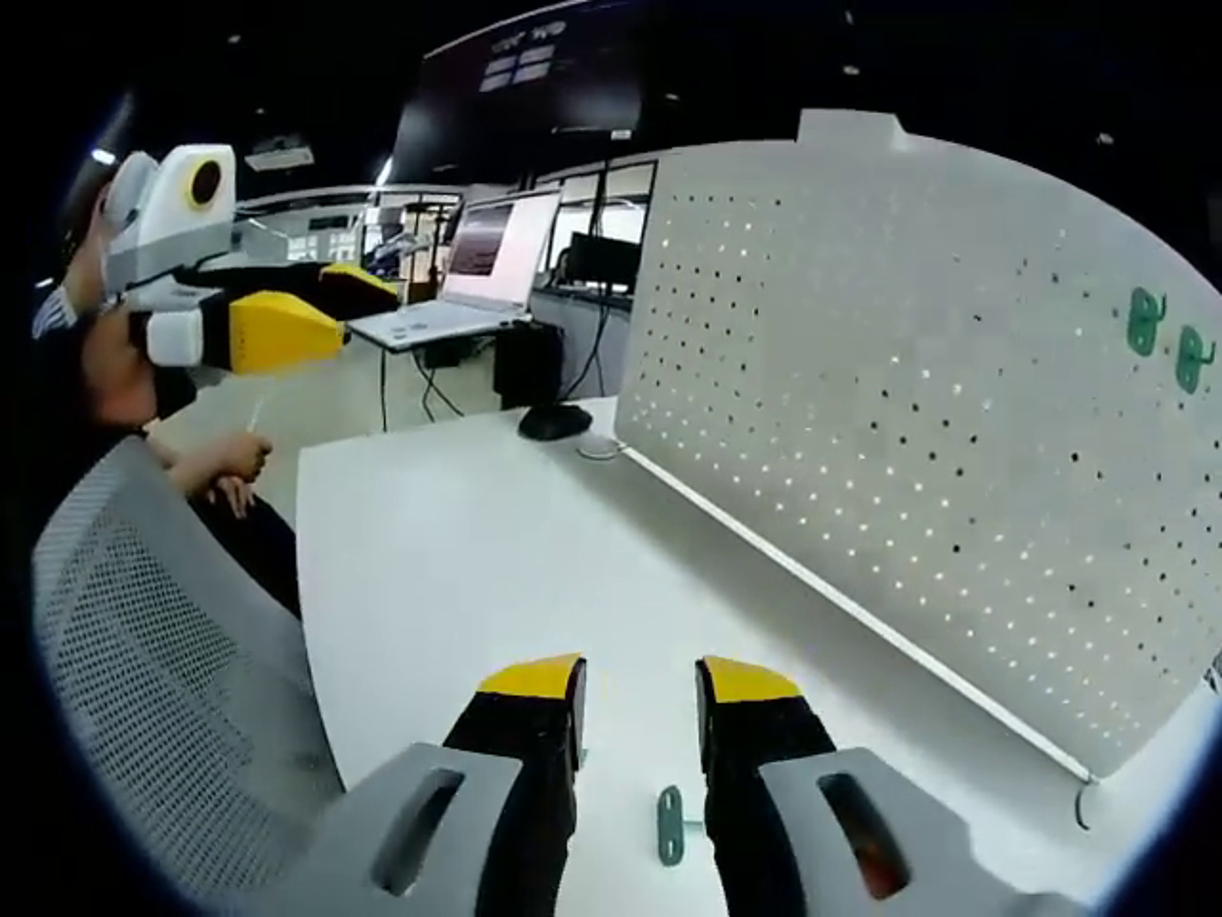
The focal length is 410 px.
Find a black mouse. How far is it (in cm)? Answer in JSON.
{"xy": [548, 421], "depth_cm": 51.1}
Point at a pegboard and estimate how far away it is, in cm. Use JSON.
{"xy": [884, 363], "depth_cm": 24.2}
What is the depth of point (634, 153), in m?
3.82
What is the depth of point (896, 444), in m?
0.25
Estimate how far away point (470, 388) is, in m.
2.87
